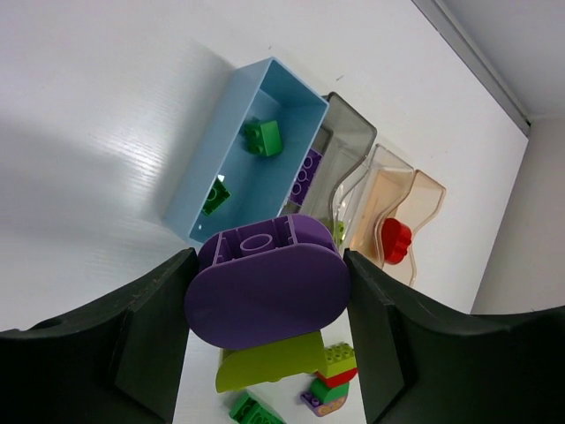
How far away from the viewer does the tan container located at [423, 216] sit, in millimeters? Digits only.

507

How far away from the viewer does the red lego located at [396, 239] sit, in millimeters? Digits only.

478

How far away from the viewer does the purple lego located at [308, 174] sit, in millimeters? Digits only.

393

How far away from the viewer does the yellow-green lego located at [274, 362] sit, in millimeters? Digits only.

137

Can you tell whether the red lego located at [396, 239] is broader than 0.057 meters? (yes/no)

no

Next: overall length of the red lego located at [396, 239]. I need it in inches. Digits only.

2.6

